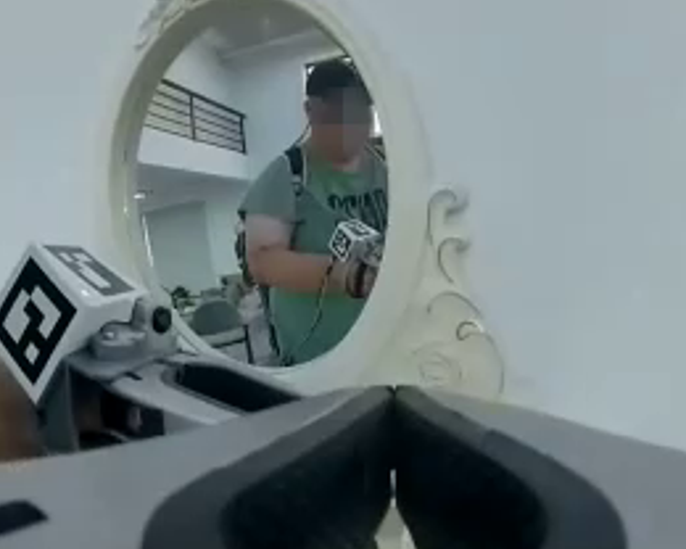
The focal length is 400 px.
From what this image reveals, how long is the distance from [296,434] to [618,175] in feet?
1.70

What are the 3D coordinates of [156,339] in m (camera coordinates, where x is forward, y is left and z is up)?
(0.251, 0.118, -0.043)

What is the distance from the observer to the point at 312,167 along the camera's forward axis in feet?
1.77

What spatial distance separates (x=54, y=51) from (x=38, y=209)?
0.993 feet

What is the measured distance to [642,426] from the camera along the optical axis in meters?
0.46

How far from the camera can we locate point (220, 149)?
583 mm

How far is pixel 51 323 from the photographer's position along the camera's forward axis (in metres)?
0.19

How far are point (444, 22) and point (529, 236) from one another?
0.997 feet

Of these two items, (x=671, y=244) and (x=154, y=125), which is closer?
(x=671, y=244)

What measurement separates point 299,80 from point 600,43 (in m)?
0.42

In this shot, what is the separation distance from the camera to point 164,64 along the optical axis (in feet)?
1.92

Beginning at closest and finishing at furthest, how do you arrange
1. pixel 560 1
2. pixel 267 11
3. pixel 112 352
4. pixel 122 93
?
pixel 112 352 < pixel 560 1 < pixel 267 11 < pixel 122 93

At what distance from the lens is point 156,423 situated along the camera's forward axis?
19.6 cm

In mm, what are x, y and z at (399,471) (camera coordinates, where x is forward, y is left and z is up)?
(105, -14, -54)

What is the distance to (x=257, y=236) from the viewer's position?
0.59m

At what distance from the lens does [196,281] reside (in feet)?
2.06

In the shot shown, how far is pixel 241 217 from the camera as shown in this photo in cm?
59.6

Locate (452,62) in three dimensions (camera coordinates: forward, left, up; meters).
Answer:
(0.449, -0.138, 0.271)

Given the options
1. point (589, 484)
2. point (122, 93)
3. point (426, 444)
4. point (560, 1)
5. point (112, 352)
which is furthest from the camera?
point (122, 93)

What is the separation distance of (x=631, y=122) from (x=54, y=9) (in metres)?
1.04

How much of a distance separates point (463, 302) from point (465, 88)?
27.4 cm

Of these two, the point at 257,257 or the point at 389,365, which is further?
the point at 257,257
